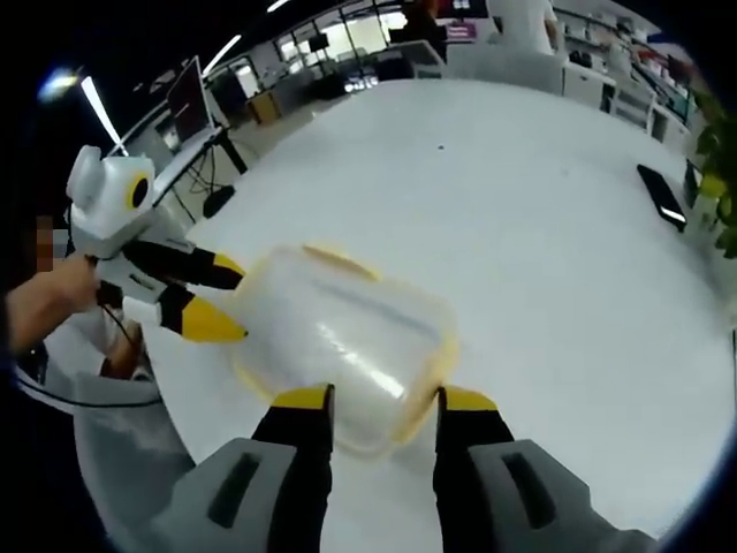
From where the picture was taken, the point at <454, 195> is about 11.2 inches away.
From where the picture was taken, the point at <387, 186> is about 12.8 inches away.
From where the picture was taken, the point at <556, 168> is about 10.7 inches away.
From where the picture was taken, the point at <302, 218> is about 13.2 inches away.
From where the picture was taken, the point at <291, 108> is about 144.6 inches away.
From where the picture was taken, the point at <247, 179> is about 20.0 inches away.
